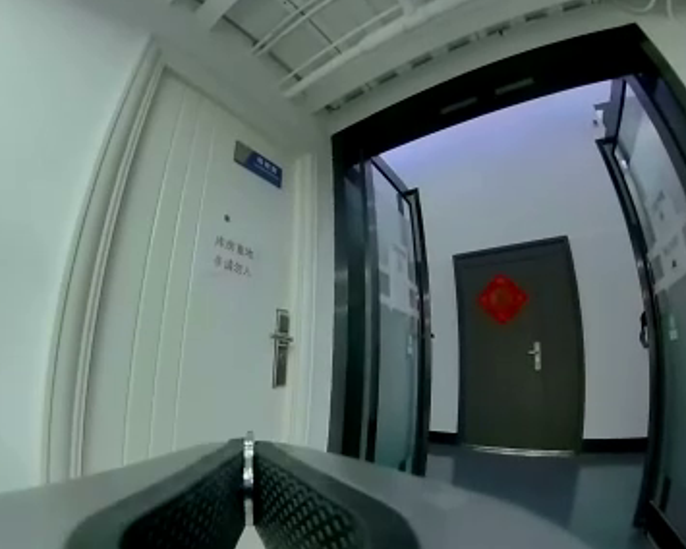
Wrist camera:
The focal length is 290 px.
Q: Give me the range from the camera to the key at pixel x=248, y=462. (in m) Leave out the unit.
A: 0.09
Q: From the camera's viewpoint, is the red ornament at pixel x=503, y=298 closer in than the handle at pixel x=283, y=350? (Y/N)
A: N
Q: Pixel x=499, y=372: more than 4m from the lens or not? (Y/N)
A: N
Q: Please determine how far apart pixel x=55, y=433 and the red ornament at pixel x=503, y=298 are. (in m) Leave out the unit.
A: 4.10
Q: what's the real distance the handle at pixel x=283, y=350 to the key at pixel x=248, y=462
(in m) Leave out the unit.
A: 1.18
